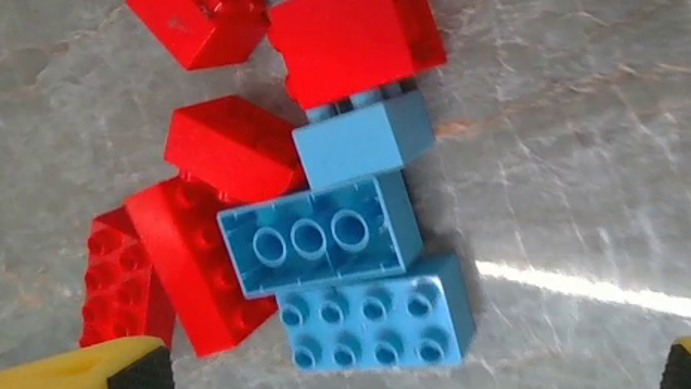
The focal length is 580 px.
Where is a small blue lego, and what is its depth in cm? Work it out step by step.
Pixel: (353, 231)
Endpoints: (311, 191), (331, 281)
Size in the image = sqrt((331 - 311)**2 + (281 - 191)**2) = 92 px
True size ~ 3.1 cm
Depth = focal length * true size / size in the image = 580 * 3.1 / 92 = 19.5 cm
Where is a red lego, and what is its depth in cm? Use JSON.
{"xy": [207, 21], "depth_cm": 17.7}
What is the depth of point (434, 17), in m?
0.19
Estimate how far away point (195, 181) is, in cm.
20.4
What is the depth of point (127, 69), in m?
0.23
